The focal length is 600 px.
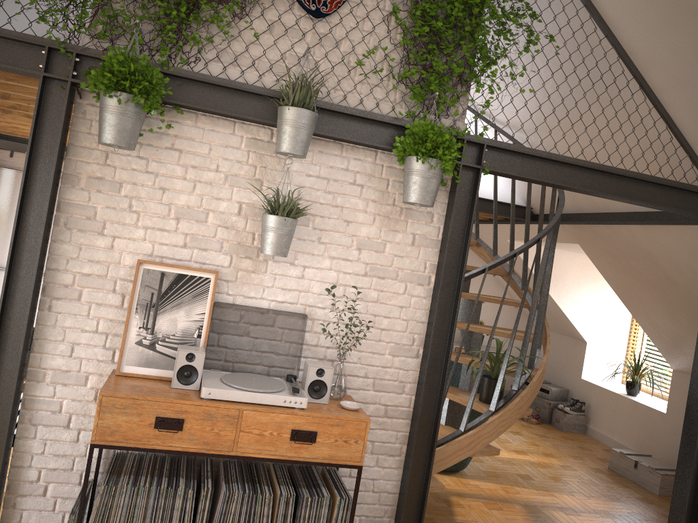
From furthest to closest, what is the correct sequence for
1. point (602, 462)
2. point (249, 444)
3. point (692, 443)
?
point (602, 462) → point (692, 443) → point (249, 444)

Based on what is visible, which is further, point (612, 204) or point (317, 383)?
point (612, 204)

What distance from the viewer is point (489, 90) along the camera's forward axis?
11.3 ft

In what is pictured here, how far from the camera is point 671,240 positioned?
4.74m

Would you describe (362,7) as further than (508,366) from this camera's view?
No

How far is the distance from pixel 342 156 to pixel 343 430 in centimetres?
145

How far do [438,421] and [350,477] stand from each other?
1.95 ft

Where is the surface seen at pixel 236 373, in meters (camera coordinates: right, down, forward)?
(-0.59, 0.72, 3.13)

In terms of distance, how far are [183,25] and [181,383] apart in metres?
1.80

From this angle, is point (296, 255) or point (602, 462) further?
point (602, 462)

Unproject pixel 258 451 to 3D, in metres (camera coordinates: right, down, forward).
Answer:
(-0.43, 1.01, 2.84)

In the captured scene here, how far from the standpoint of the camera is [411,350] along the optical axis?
3488mm

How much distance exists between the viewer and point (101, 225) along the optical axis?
3.08 metres

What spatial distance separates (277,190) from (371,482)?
1.75 meters

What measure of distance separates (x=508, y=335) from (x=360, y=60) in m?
2.41

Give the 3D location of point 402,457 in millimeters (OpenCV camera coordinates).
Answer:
(309, 1281, 3491)

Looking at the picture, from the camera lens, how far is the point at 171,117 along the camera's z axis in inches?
124

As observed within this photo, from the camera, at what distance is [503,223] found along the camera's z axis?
705cm

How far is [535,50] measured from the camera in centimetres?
361

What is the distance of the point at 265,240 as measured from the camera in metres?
3.06

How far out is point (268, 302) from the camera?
3292 millimetres

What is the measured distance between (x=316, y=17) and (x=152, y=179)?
1.23 m

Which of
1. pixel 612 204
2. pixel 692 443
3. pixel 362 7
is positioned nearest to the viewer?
pixel 362 7
